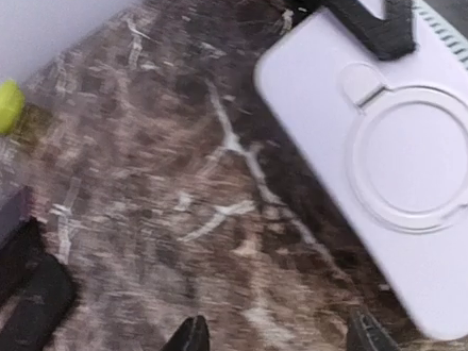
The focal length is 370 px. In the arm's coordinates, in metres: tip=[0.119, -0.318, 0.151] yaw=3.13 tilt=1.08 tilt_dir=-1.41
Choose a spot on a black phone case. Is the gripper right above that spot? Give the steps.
Black phone case: at (48, 297)
Where the gripper would land: (351, 348)
Offset right in the image ≈ -0.288 m
Offset up in the image ≈ 0.039 m
Image right, in the arm's axes = (cos(yaw), sin(yaw)) = (cos(3.13), sin(3.13)) = (-1.000, 0.012)
Image up, in the arm's axes = (-sin(yaw), cos(yaw)) = (-0.012, -1.000)
Move = offset right × image right + offset up × image up = -0.288 × (-1.000, 0.012) + 0.039 × (-0.012, -1.000) = (0.288, -0.042) m
Target = tip + move = (0.119, -0.318) + (0.288, -0.042) = (0.407, -0.360) m
Distance to move = √(0.288² + (-0.042)²) = 0.291 m
Lined up (within 0.02 m)? 0.291 ≥ 0.02, so no
